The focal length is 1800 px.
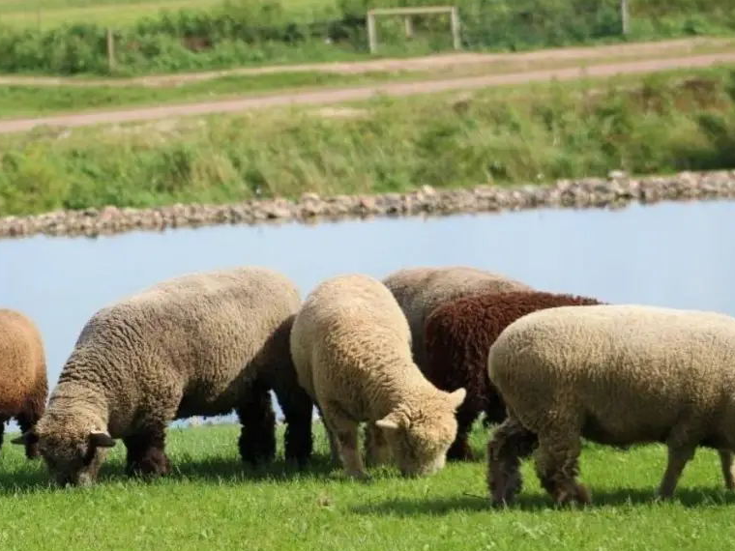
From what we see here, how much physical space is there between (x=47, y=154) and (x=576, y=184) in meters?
12.0

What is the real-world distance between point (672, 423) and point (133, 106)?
36.5 metres

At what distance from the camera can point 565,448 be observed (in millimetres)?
11072

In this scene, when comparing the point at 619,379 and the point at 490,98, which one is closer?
the point at 619,379

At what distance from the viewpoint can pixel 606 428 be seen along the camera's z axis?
36.7 feet

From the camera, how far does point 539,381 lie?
36.3 ft

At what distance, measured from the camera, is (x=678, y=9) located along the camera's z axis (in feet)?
179

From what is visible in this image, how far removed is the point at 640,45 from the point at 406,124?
11882 millimetres

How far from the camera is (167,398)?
13.4m

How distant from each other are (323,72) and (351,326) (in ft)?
124

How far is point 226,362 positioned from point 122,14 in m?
50.7

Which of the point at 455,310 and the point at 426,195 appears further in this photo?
the point at 426,195

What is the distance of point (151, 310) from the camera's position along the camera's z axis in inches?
531

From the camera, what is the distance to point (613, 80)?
4427 cm

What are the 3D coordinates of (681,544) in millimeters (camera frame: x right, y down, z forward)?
(1745, 1498, 10003)

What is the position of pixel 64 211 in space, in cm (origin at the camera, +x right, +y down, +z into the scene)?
(-644, -137, 3819)

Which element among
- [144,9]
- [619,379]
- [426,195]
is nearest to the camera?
[619,379]

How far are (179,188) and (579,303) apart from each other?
27.3 m

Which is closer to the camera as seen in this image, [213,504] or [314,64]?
[213,504]

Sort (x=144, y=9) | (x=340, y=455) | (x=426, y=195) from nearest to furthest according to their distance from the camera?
(x=340, y=455), (x=426, y=195), (x=144, y=9)

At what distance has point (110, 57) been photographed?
52584 mm

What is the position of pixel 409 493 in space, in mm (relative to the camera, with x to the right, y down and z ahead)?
(275, 1427, 11761)

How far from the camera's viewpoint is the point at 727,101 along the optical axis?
4268 cm
